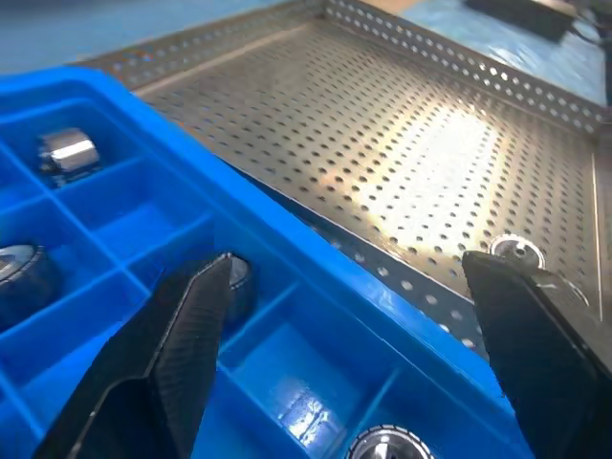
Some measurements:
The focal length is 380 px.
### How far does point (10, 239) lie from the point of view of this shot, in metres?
0.168 m

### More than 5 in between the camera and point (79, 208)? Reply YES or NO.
YES

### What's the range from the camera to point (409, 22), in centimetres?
48.8 cm

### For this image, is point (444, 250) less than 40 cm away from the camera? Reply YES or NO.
YES

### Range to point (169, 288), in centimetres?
7.5 cm

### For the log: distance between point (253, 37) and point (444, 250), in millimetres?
317 mm

